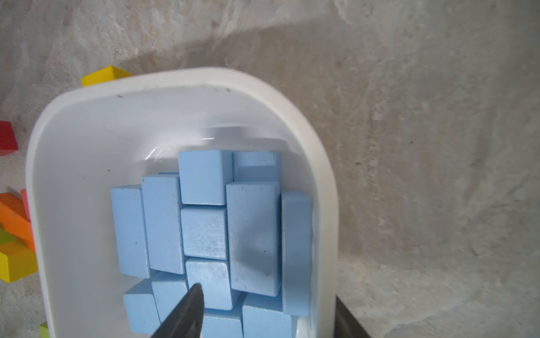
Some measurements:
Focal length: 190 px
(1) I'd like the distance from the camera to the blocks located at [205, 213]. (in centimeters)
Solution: 11.0 cm
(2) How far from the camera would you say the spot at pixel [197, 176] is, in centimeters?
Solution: 10.9 cm
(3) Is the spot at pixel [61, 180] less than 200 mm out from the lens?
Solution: yes
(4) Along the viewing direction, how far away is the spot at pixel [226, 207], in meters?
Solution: 0.109 m
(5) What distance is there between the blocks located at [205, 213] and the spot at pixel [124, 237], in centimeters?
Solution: 6.9 cm
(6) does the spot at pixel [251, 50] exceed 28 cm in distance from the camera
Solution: no
